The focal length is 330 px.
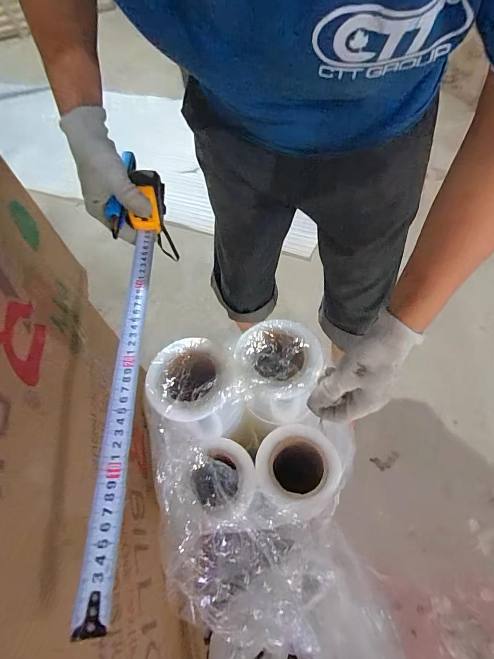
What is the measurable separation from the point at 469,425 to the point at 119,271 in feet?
3.989

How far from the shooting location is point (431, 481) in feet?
2.768

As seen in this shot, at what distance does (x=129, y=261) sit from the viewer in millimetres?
1257

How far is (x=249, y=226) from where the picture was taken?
0.620m

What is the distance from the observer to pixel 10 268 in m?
0.319

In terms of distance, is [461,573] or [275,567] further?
[461,573]

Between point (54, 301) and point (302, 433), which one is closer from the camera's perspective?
point (54, 301)

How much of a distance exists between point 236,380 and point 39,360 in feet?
0.778

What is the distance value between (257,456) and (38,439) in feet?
1.028

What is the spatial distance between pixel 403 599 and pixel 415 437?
360mm

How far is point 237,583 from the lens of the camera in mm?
362

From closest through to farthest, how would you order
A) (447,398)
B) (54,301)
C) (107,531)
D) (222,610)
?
(107,531) → (222,610) → (54,301) → (447,398)

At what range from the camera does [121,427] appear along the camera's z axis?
289mm

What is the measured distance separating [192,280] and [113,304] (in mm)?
296

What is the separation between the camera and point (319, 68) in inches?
8.95

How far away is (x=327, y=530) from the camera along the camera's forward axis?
1.994 feet

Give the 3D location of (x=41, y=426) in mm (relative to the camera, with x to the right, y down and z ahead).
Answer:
(-185, 88, 301)

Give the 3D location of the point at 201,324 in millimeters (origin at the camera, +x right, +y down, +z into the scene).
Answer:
(-160, -19, 1174)

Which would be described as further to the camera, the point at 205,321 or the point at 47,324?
the point at 205,321

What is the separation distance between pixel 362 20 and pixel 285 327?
35.6cm

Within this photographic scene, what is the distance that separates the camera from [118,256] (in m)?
1.223

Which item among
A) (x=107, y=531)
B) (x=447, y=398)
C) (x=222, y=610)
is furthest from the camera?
(x=447, y=398)

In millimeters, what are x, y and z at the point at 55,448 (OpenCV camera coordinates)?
(-178, 111, 311)
